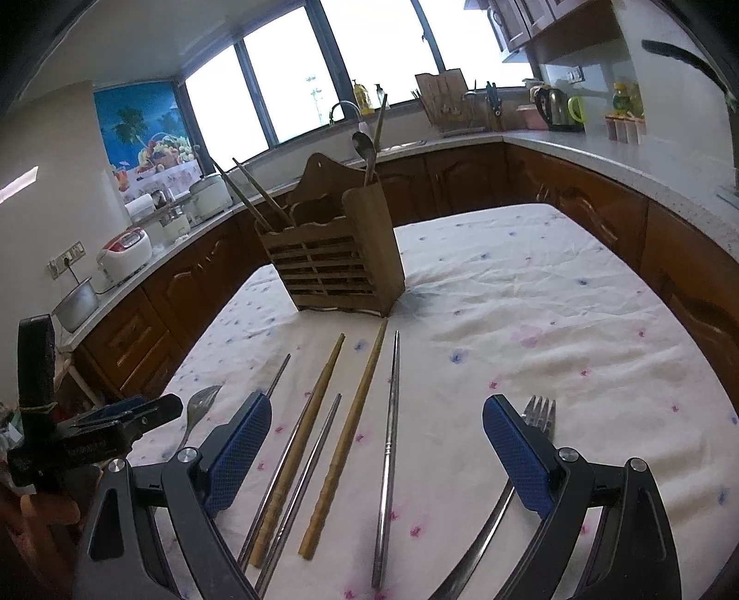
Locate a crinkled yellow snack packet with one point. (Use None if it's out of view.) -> None
What is the depth separation between the spot at (x=343, y=324) and the spot at (x=154, y=185), the farther of the two? Say it as you would aloud. -> ninety-seven centimetres
